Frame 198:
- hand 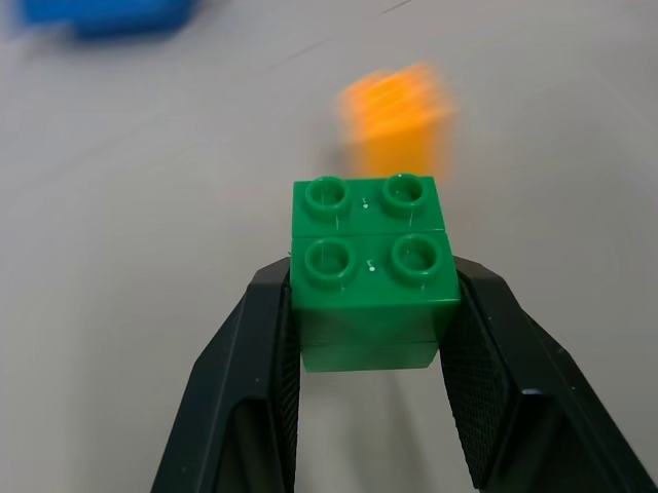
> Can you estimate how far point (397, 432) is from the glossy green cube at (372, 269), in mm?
About 67mm.
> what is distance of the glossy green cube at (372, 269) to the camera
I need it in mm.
That's 78mm.
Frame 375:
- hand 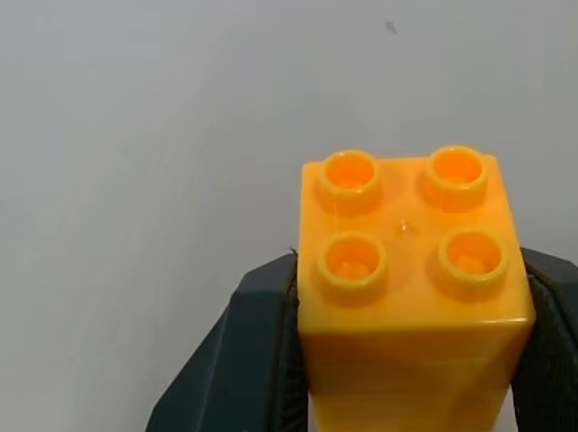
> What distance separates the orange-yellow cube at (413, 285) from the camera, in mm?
79mm or so.
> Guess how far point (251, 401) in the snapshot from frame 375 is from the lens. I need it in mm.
Around 63mm.
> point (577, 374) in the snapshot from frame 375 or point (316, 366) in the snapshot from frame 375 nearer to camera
Point (577, 374) in the snapshot from frame 375 is the nearer one.
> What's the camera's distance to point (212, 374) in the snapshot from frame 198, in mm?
I'd estimate 63mm.
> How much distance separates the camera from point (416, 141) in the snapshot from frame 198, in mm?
That's 156mm.
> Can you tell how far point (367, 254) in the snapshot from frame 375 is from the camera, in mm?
The depth is 82mm.
